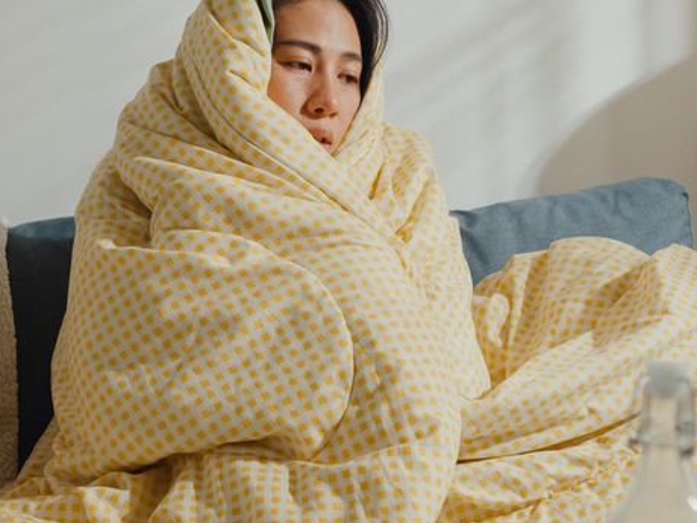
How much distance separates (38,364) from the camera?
192 centimetres

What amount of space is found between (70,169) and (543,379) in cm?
99

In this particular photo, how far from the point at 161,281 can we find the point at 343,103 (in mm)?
491

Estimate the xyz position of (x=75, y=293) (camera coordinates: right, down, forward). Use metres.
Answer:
(-0.35, 0.04, 1.76)

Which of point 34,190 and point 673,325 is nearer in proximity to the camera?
point 673,325

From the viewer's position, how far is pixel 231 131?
5.95 feet

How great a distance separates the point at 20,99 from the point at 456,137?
0.79 meters

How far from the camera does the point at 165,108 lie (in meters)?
1.89

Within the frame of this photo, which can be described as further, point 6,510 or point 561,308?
point 561,308

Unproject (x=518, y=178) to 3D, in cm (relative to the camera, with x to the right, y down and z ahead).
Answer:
(32, -16, 262)

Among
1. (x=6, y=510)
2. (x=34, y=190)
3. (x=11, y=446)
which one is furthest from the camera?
(x=34, y=190)

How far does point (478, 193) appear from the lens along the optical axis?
8.50 feet

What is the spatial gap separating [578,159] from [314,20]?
2.69 feet

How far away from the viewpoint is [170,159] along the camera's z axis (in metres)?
1.81

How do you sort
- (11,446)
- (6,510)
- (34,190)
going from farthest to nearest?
(34,190) → (11,446) → (6,510)

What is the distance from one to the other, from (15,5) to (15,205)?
0.33 metres

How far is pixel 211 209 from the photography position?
5.67 feet

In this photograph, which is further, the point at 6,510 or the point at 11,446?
the point at 11,446

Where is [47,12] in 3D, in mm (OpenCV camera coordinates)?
(-501, -414, 2307)

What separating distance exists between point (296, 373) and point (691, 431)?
80 centimetres

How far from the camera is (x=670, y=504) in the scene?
2.71 feet

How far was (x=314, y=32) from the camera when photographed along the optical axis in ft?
6.58

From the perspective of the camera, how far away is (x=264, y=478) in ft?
5.01
